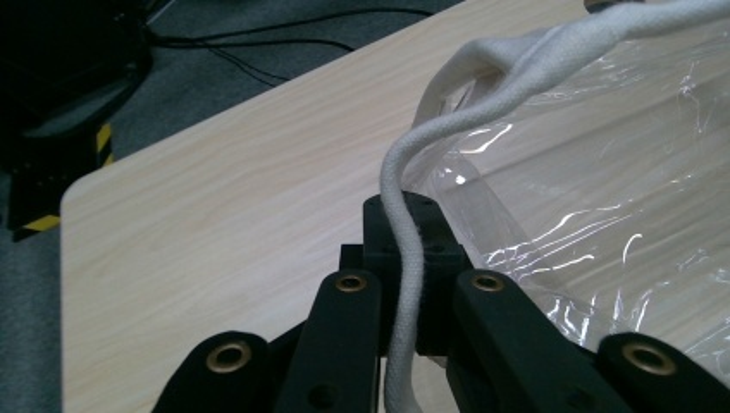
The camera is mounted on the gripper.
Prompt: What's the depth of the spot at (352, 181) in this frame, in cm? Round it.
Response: 31

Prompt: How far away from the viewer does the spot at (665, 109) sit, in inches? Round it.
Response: 11

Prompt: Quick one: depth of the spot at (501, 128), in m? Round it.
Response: 0.30

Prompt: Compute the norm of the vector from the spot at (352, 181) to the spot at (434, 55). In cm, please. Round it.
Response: 15

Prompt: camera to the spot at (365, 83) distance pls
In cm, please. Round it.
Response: 35

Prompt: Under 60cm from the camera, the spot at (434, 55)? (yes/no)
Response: Yes.

